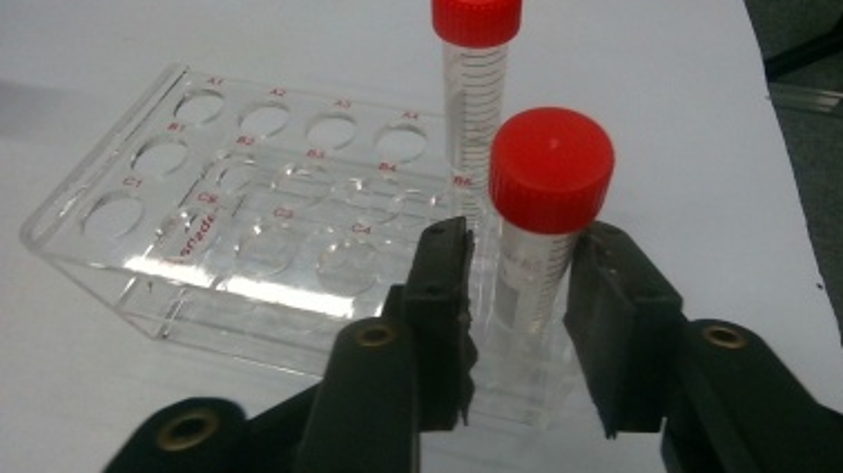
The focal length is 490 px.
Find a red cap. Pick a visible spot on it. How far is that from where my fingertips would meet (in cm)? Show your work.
Where the fingertips would meet: at (510, 262), depth: about 11.2 cm
Red cap: at (554, 150), depth: about 6.4 cm
Forward = object depth - fingertip depth = 6.4 - 11.2 = -4.8 cm
Right of the fingertips: about 0.2 cm
Down from the fingertips: about -1.8 cm
Distance = sqrt(forward^2 + right^2 + down^2) = sqrt((-4.8)^2 + 0.2^2 + (-1.8)^2) = 5.1 cm
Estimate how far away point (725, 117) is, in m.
0.269
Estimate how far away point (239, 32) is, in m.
0.301
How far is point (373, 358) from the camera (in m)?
0.067
